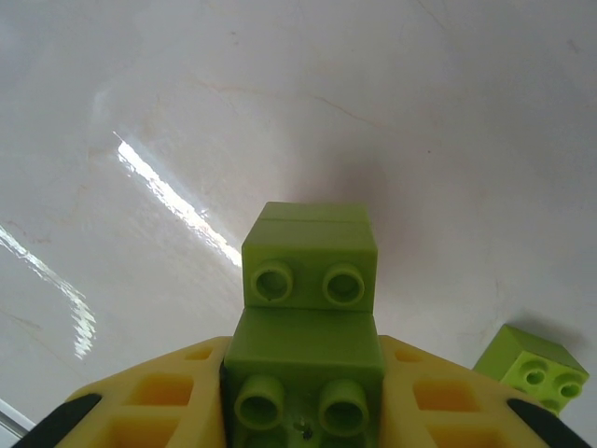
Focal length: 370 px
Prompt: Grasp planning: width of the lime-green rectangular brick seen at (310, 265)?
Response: 3.2 centimeters

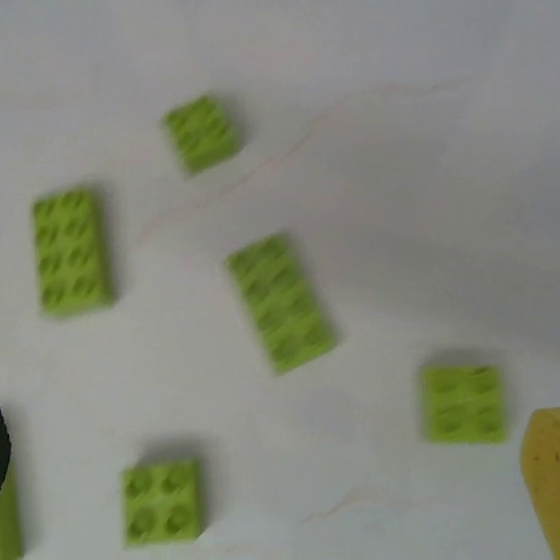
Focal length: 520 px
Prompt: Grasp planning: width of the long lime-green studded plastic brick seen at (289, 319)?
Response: 3.1 centimeters

